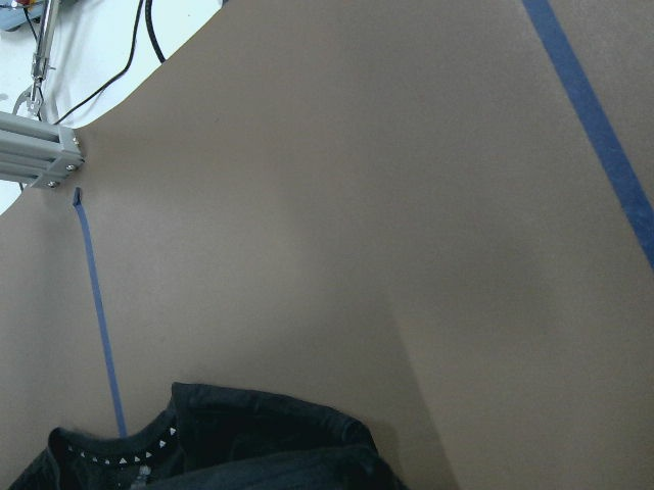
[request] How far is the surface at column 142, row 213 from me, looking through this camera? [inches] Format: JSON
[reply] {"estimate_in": 15.6}
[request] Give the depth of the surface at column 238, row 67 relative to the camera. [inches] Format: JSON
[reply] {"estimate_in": 13.6}
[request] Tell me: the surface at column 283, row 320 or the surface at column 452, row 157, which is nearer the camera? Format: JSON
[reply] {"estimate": "surface at column 452, row 157"}
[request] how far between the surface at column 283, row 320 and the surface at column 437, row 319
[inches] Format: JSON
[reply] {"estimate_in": 4.1}
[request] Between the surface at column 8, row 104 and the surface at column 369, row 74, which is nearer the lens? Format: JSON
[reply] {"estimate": "surface at column 369, row 74"}
